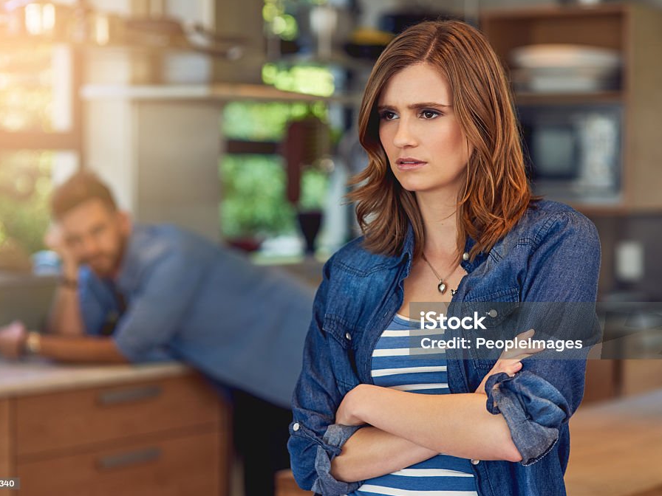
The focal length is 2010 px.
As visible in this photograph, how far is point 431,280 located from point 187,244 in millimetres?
3125

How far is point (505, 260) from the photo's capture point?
8.11 feet

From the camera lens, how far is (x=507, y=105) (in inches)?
99.6

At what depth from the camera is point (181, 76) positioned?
662 cm

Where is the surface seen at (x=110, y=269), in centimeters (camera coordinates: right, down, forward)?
(-65, 6, 588)

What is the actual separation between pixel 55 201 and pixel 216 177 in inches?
58.4

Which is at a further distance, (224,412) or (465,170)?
(224,412)

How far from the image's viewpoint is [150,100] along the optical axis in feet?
21.9

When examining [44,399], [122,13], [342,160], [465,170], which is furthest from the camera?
[342,160]

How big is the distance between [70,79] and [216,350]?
1.52 m

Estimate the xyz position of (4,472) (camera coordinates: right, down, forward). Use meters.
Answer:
(-0.83, 0.57, 5.14)

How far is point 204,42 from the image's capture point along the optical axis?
636 cm

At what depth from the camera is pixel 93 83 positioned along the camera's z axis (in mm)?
6906

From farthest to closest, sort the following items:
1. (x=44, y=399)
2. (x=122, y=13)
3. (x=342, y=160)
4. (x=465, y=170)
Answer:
(x=342, y=160)
(x=122, y=13)
(x=44, y=399)
(x=465, y=170)

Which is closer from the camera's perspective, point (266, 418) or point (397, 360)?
point (397, 360)

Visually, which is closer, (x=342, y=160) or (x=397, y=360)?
(x=397, y=360)

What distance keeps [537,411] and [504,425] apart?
0.05 meters

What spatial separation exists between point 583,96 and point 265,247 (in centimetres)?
137

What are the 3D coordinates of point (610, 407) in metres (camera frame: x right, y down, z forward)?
(0.63, 0.36, 4.54)

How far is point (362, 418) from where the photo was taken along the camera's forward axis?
257 centimetres

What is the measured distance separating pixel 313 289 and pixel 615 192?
5.93 feet

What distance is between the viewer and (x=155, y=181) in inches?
269

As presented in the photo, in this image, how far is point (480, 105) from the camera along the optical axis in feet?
8.11
